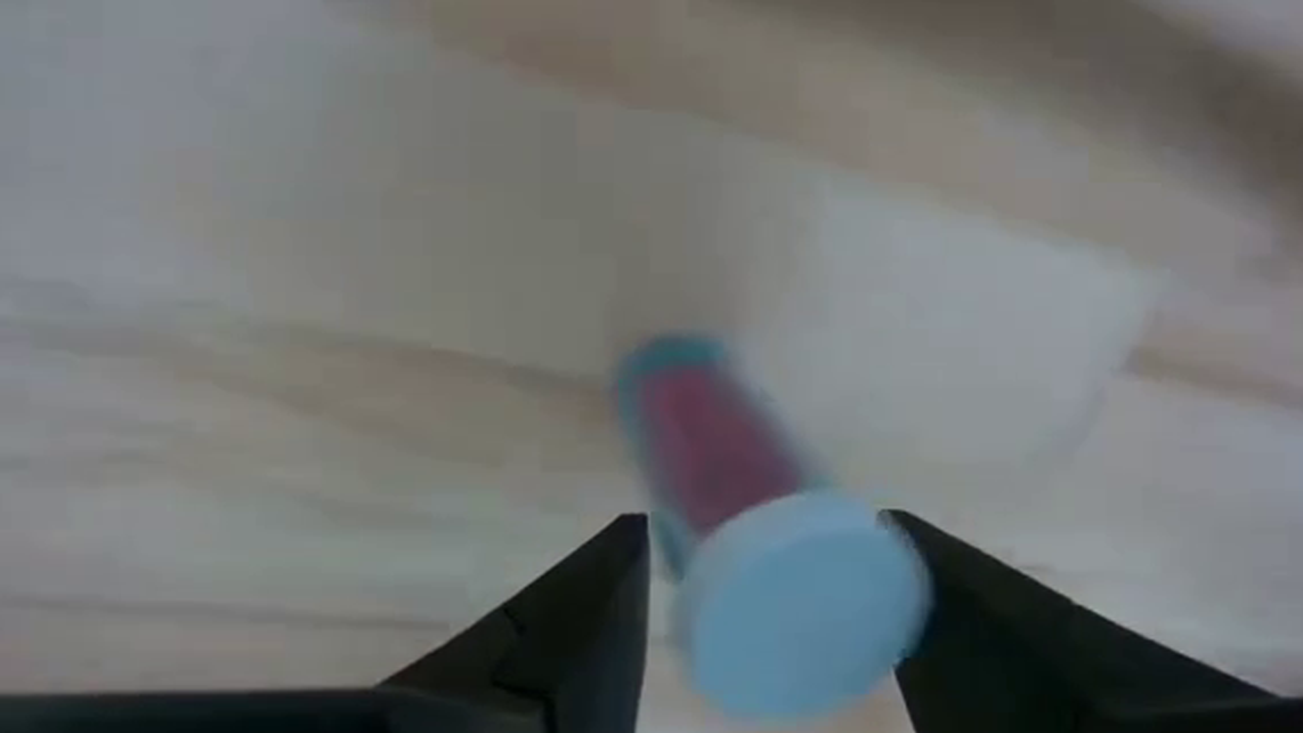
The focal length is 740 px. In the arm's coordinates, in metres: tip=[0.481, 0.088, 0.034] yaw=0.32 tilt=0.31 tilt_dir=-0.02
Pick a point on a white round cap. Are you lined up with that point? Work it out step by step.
White round cap: at (745, 567)
Going straight down, the gripper lands at: (762, 547)
Error right in the picture ≈ -0.013 m
Error up in the picture ≈ 0.019 m (measured in the arm's xy plane; from this camera angle, the point appears below the landing spot)
Picture right, in the arm's axes = (cos(yaw), sin(yaw)) = (cos(0.32), sin(0.32)) = (0.949, 0.315)
Picture up, in the arm's axes = (-sin(yaw), cos(yaw)) = (-0.315, 0.949)
Move = error right × picture right + error up × picture up = -0.013 × (0.949, 0.315) + 0.019 × (-0.315, 0.949) = (-0.018, 0.014) m
New position = tip + move = (0.481, 0.088) + (-0.018, 0.014) = (0.463, 0.102) m
Length of the move = √((-0.018)² + 0.014²) = 0.023 m
Lined up (within 0.02 m)? 0.023 ≥ 0.02, so no
